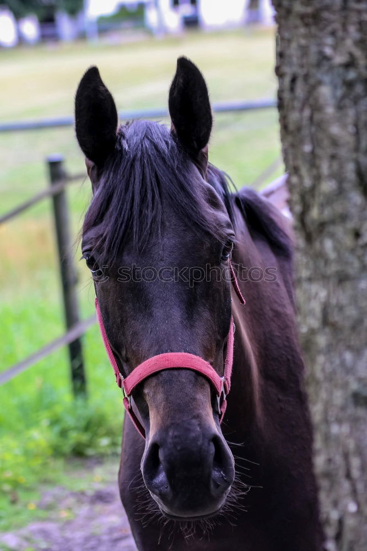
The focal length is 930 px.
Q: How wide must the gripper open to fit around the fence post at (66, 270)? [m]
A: 0.08 metres.
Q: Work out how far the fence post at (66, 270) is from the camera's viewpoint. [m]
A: 4.81 metres.
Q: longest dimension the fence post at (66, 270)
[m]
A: 1.25 metres.
